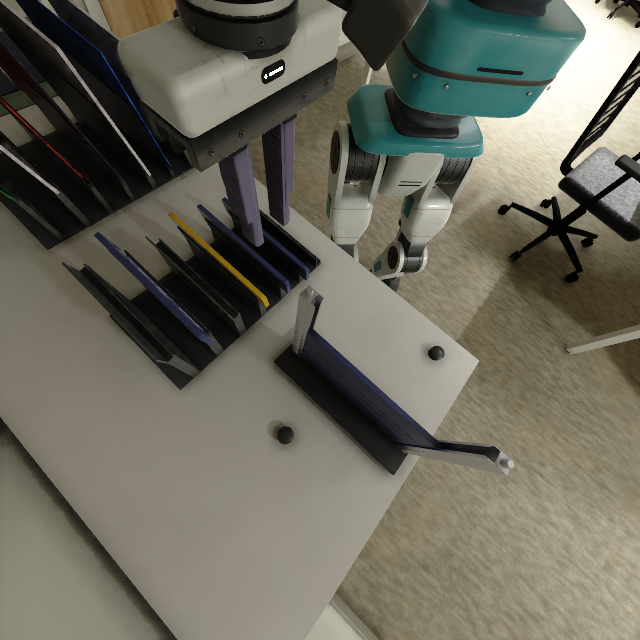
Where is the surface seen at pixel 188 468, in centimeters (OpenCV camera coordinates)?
(-20.1, 22.7, 41.2)

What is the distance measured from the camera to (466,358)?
0.541 meters

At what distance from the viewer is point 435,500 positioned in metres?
1.117

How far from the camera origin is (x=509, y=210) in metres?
1.812

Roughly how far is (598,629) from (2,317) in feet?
6.816

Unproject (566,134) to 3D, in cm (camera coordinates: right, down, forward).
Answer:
(204.9, -154.2, 223.6)

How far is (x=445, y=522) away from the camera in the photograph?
109.3 cm

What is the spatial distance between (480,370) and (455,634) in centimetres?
101.2

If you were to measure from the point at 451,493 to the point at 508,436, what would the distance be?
0.394m

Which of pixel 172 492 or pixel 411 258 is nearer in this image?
pixel 172 492

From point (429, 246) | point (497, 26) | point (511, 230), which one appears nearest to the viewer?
point (497, 26)

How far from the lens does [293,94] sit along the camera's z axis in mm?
182

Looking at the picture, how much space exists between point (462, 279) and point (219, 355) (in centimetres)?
149.5

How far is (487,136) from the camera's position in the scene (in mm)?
2081

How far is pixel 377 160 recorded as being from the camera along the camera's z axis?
2.227 feet

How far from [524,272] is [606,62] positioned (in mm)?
3230

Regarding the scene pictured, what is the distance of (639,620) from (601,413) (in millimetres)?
788

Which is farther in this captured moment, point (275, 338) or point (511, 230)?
point (511, 230)

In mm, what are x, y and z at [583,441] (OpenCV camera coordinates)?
(1267, 584, 1293)

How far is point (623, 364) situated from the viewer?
1484 mm

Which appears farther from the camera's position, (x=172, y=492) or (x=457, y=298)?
(x=457, y=298)

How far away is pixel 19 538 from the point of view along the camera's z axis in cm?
31.0

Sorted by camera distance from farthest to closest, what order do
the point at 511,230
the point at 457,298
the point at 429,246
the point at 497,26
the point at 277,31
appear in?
the point at 511,230
the point at 429,246
the point at 457,298
the point at 497,26
the point at 277,31
